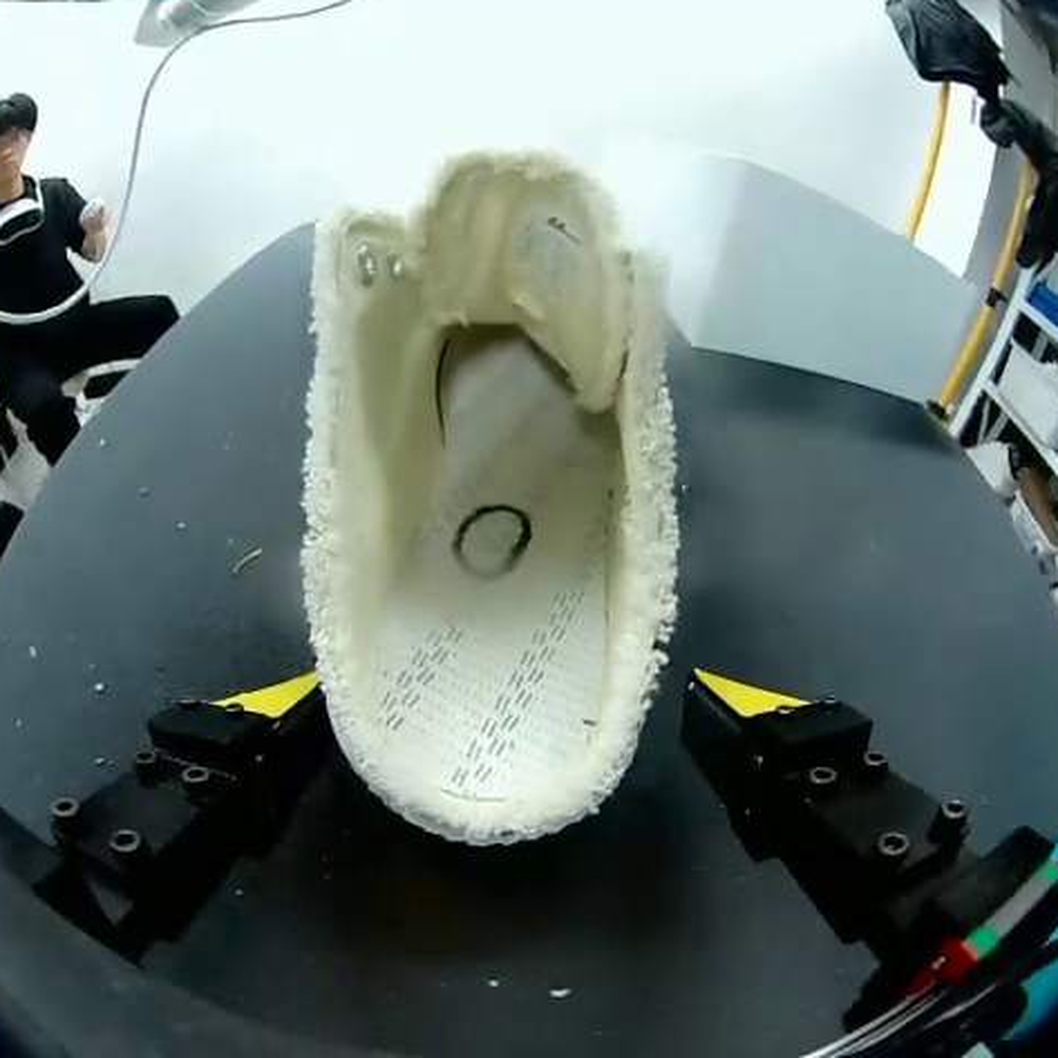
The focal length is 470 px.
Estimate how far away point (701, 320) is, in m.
0.286
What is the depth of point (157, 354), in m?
0.238
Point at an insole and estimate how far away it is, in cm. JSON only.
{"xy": [495, 622], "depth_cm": 12.6}
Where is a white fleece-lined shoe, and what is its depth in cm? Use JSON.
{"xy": [490, 466], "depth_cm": 17.1}
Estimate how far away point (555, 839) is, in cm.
9.9
